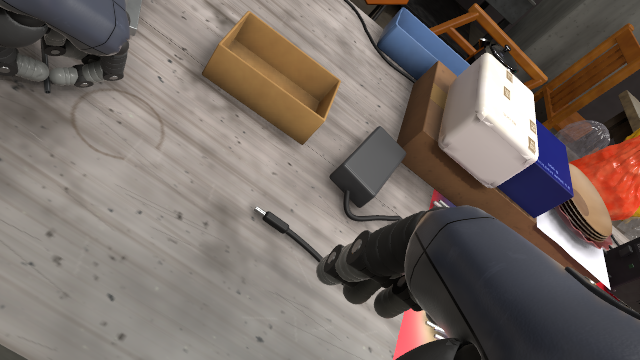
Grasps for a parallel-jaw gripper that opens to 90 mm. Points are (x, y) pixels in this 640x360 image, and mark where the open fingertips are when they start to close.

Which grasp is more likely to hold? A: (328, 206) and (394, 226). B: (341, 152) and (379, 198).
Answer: B

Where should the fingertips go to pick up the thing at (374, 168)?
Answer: [[340, 150], [383, 195]]

